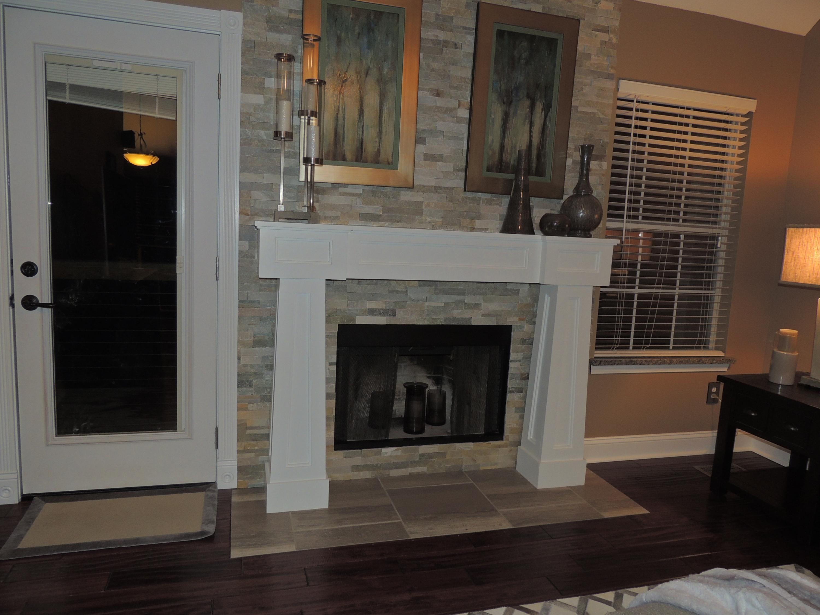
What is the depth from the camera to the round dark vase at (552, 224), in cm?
271.8
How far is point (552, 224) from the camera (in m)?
2.663
